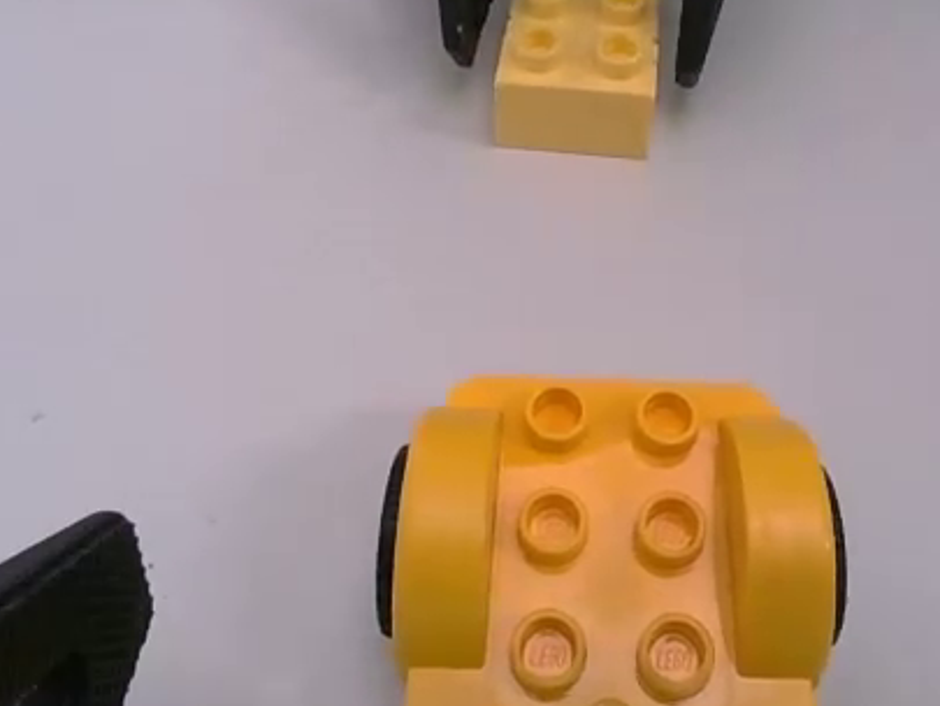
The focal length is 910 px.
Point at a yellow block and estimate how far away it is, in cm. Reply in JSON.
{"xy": [658, 505], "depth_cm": 12.4}
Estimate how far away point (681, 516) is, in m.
0.125
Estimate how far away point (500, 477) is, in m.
0.128
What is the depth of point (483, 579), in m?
0.113
